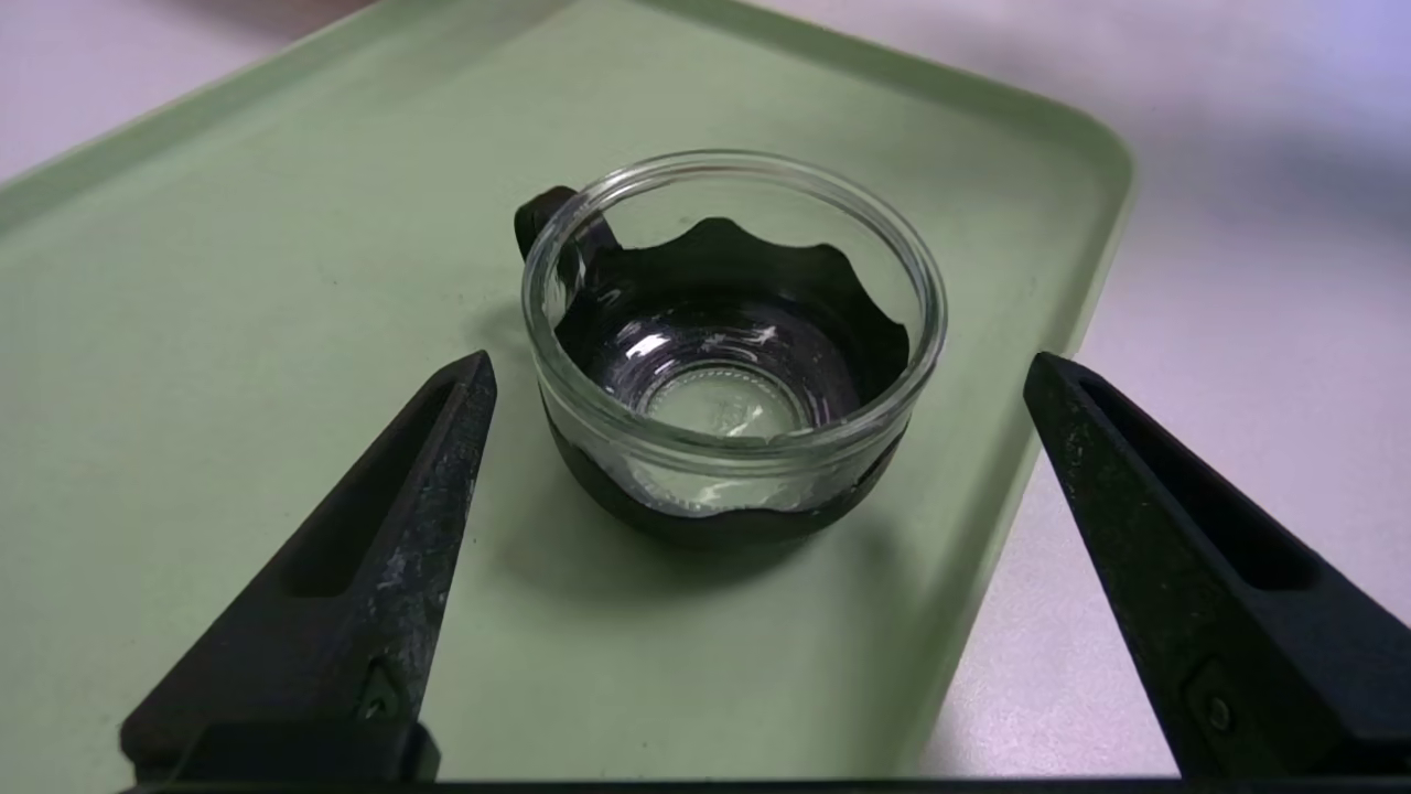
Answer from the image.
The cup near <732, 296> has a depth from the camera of 17 centimetres.
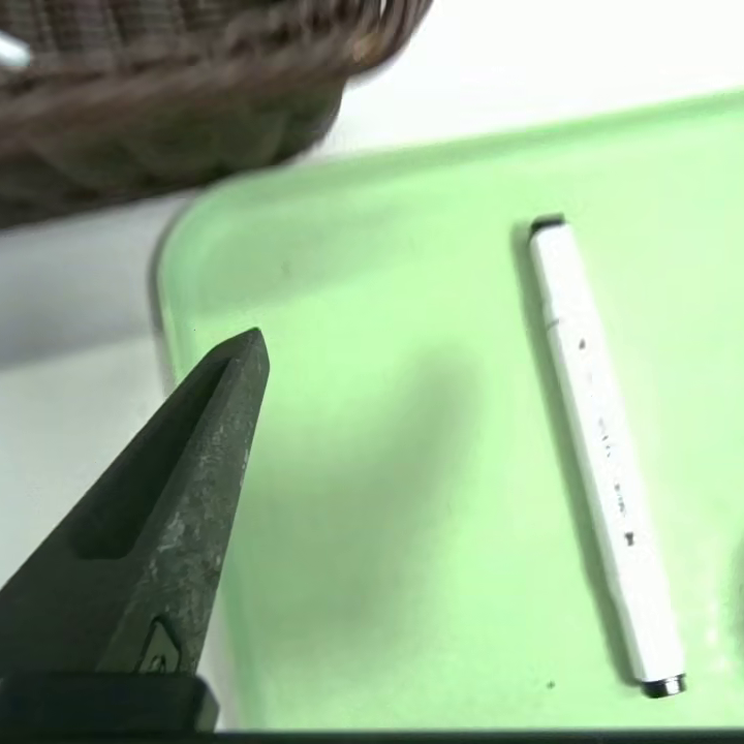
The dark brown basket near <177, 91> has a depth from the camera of 14 centimetres.
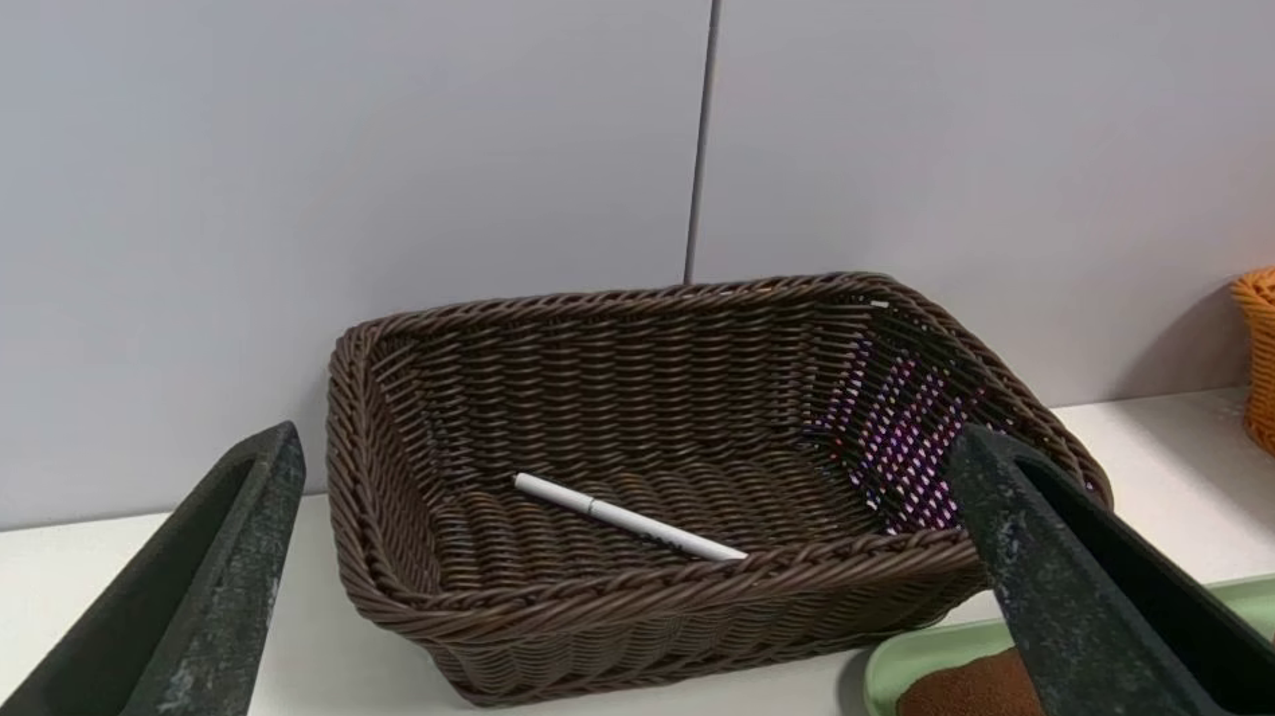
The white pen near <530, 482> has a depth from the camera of 46 centimetres.
